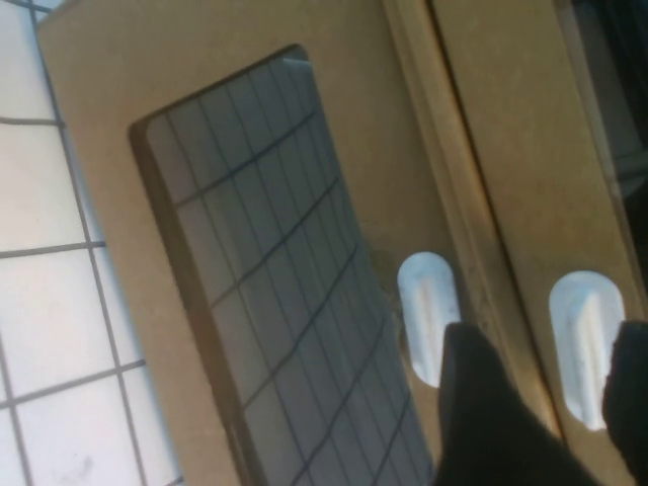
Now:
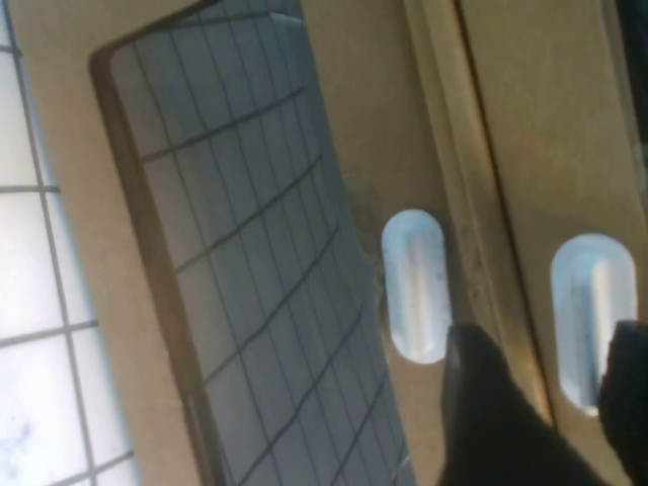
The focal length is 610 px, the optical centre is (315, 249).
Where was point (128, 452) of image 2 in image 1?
[178, 478]
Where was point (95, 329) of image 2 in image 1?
[143, 368]
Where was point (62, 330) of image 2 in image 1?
[114, 371]
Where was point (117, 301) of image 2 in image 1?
[162, 342]
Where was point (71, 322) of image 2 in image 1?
[121, 363]
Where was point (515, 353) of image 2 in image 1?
[523, 377]
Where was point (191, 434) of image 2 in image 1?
[236, 461]
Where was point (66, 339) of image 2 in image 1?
[118, 379]
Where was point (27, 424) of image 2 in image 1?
[88, 459]
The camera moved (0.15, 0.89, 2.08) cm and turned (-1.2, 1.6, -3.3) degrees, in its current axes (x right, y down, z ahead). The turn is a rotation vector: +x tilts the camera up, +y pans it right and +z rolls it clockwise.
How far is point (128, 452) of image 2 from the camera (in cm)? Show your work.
Match in image 1: (178, 478)
Lens distortion: small
Without the rotation = (178, 478) rotated by (1.2, -1.6, 3.3) degrees = (148, 456)
Parallax in x = 148 - 128 = 20 px
Pixels from centre = 148 - 315 = -167 px
Depth = (focal length * move right - pixels from centre * move ahead) / parallax = (610 * 0.15 - (-167) * 2.08) / 20 = (91.5 - (-347.36)) / 20 = 438.86 / 20 = 21.9 cm
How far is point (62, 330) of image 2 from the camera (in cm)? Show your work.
Match in image 1: (114, 371)
Lens distortion: small
Without the rotation = (114, 371) rotated by (1.2, -1.6, 3.3) degrees = (89, 347)
Parallax in x = 89 - 62 = 27 px
Pixels from centre = 89 - 315 = -226 px
Depth = (focal length * move right - pixels from centre * move ahead) / parallax = (610 * 0.15 - (-226) * 2.08) / 27 = (91.5 - (-470.08)) / 27 = 561.58 / 27 = 20.8 cm
